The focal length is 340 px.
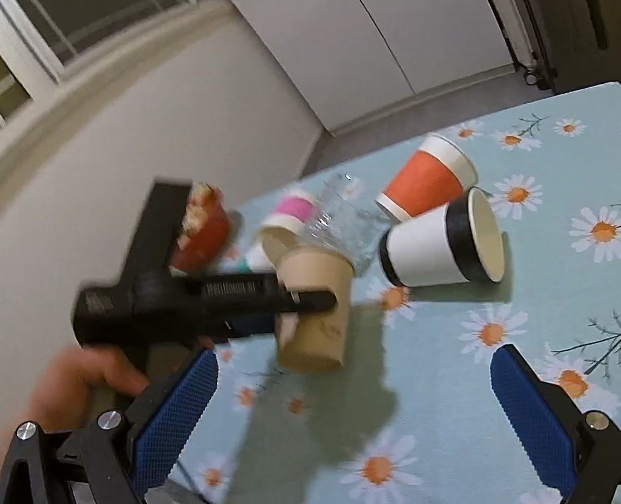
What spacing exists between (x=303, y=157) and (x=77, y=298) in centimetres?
150.3

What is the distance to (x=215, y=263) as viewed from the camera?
1.925ft

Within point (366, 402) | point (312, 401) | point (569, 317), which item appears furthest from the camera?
point (312, 401)

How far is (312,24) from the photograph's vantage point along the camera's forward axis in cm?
130.6

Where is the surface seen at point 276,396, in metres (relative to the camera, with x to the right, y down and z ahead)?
(-0.036, 0.142, 0.316)

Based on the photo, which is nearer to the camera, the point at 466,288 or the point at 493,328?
the point at 493,328

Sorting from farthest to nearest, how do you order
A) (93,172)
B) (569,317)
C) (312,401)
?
1. (93,172)
2. (312,401)
3. (569,317)

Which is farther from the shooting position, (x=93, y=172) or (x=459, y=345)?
(x=93, y=172)

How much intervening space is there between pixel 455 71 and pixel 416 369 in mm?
1509

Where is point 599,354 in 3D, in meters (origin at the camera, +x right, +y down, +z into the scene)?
(0.190, 0.069, 0.159)

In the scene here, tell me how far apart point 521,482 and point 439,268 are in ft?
0.55

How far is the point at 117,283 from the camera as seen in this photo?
0.575ft

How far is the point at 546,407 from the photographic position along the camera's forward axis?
0.07m

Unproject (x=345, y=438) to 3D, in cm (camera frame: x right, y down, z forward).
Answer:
(2.5, 15.0, 24.3)

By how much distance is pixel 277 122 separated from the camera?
1467 millimetres

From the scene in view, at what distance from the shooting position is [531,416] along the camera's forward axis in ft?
0.23

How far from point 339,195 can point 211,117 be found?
0.99 metres

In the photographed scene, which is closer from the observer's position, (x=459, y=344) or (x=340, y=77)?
(x=459, y=344)

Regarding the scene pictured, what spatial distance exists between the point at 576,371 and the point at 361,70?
62.08 inches

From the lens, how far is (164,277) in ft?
0.59

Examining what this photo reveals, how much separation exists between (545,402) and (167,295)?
17.6cm

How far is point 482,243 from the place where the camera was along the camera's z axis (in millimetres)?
224

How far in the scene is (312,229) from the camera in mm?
357
